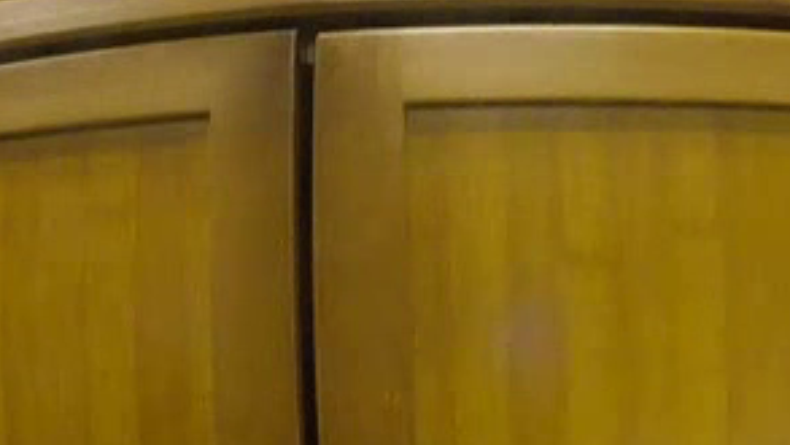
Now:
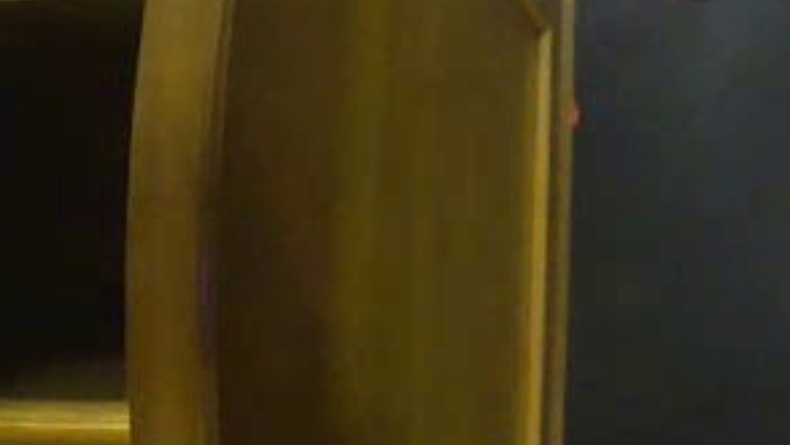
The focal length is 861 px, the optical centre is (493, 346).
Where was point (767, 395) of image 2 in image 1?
out of view
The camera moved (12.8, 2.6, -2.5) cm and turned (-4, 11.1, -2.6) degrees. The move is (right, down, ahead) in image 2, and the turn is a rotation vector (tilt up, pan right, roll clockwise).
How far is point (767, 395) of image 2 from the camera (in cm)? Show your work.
Same point in image 1: out of view, so can't triangulate
Depth by eye ~ 104.5 cm
